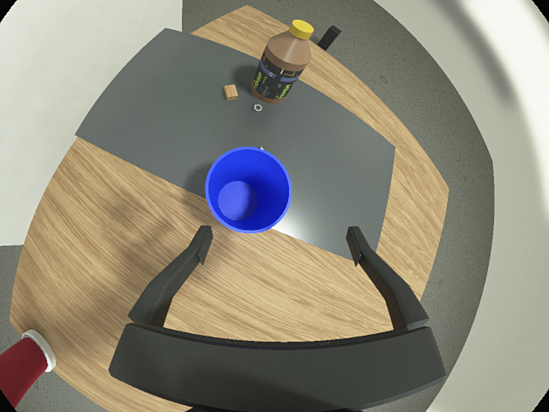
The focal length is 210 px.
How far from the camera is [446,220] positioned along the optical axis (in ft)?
5.414

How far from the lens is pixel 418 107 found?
1723 mm

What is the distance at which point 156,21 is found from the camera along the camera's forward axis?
0.386 m

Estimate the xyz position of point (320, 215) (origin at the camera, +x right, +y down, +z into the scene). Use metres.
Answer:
(0.077, 0.015, 0.339)

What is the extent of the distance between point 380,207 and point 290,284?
24.2 centimetres

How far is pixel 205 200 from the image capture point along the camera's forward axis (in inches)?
11.22

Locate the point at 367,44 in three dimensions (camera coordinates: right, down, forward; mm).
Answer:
(1035, -1798, 1615)

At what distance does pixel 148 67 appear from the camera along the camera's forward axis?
269 mm

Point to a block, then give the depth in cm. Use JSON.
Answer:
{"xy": [231, 92], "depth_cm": 30.3}

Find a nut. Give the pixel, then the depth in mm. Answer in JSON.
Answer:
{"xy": [258, 106], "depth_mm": 323}

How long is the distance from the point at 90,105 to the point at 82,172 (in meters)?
0.421

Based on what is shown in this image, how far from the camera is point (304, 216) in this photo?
329 millimetres

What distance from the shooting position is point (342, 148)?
371mm

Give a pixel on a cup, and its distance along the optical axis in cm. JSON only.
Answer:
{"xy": [248, 190], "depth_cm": 30.1}

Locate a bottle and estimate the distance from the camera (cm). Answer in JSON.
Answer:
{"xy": [282, 63], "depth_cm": 23.3}

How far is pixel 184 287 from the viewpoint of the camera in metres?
0.261

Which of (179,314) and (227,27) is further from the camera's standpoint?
(227,27)

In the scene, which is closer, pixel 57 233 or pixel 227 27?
pixel 57 233

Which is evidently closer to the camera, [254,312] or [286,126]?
[254,312]

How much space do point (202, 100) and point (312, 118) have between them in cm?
20.2

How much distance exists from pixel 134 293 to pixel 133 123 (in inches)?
10.41
